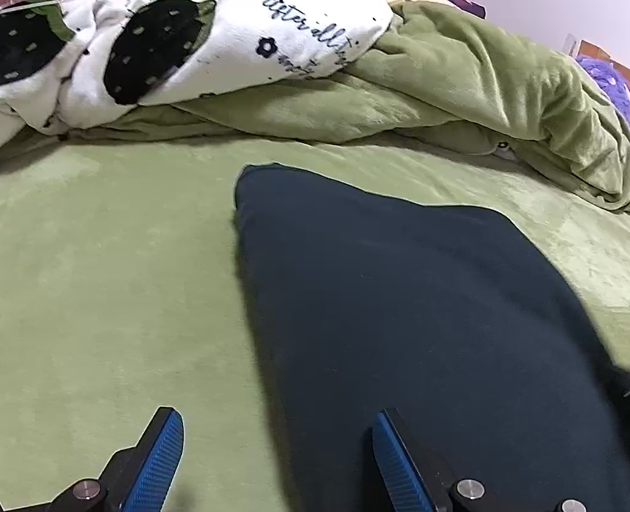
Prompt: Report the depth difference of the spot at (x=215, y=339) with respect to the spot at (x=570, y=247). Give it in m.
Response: -0.202

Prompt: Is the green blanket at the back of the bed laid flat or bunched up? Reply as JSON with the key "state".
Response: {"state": "bunched up"}

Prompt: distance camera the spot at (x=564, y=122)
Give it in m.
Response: 0.512

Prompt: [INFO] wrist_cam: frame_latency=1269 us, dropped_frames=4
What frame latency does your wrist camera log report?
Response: 1269 us

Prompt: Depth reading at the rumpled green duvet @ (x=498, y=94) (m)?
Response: 0.484

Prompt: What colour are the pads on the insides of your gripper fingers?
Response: Blue

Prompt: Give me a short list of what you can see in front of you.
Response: Dark folded cloth, green bedding, patterned white blanket, gripper fingers

